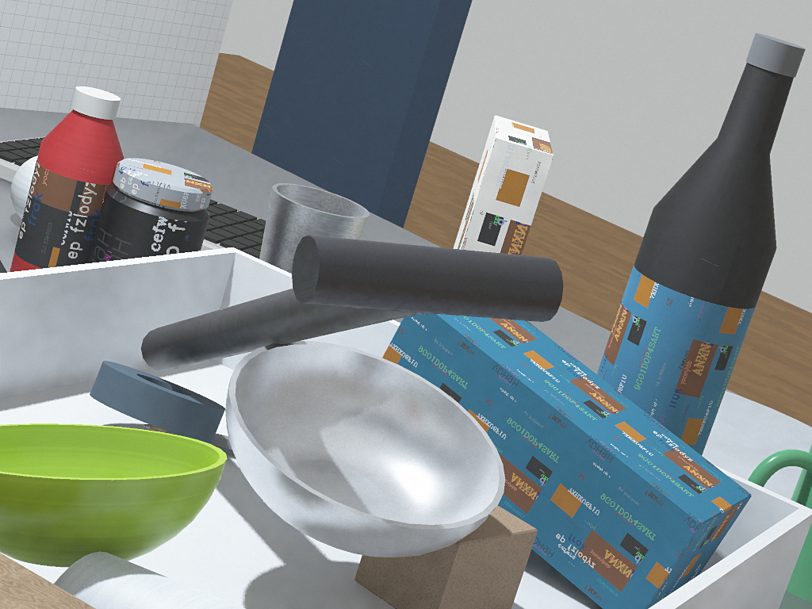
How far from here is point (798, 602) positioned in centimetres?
103.3

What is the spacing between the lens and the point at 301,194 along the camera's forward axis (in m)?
1.204

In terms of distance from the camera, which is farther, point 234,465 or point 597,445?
point 234,465

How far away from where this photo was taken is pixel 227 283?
1.119m

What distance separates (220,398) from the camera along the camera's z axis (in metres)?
1.067

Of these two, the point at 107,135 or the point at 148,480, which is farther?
the point at 107,135

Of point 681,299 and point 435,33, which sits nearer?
point 681,299

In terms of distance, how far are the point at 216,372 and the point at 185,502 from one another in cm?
42.5

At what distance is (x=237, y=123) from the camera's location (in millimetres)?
5815

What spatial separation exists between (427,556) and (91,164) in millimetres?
432

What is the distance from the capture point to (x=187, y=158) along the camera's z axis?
5.511 feet

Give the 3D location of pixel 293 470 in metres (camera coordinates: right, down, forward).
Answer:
(-0.053, 0.079, 0.840)

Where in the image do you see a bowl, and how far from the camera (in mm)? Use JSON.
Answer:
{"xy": [98, 505], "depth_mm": 662}

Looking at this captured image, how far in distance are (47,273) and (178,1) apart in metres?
0.857

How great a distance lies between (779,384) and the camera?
15.090 ft

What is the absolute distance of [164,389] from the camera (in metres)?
0.923

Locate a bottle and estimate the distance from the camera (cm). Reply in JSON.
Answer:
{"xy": [70, 184], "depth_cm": 115.3}

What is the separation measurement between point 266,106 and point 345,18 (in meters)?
0.261

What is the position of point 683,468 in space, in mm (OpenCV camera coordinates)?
(146, 86, 930)
